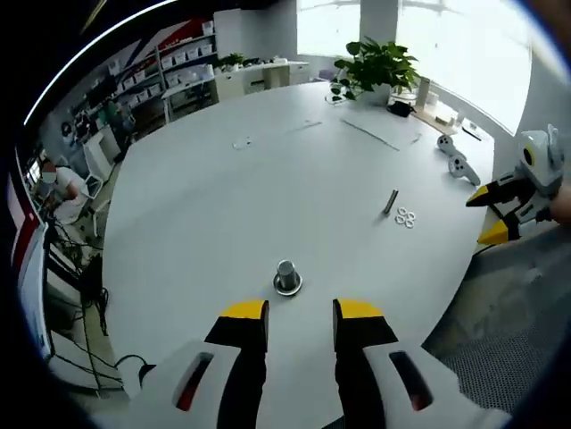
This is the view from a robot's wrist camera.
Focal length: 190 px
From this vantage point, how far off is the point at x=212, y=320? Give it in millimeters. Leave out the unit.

214

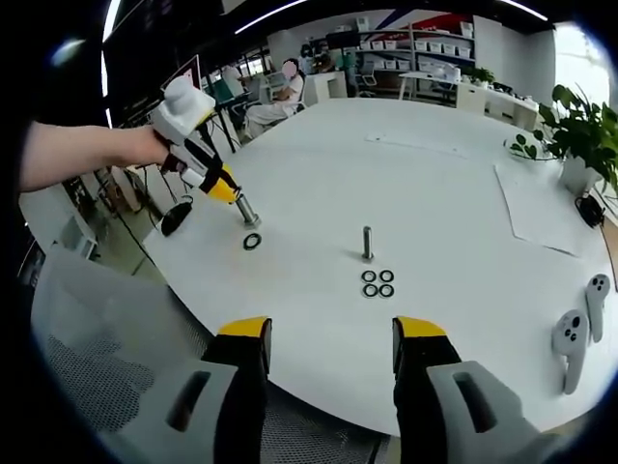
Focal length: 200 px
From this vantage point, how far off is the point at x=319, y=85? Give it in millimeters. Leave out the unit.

3135

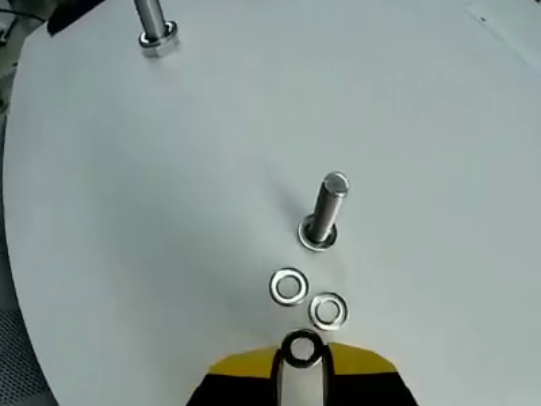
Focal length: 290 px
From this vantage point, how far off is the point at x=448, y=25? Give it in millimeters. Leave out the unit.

238

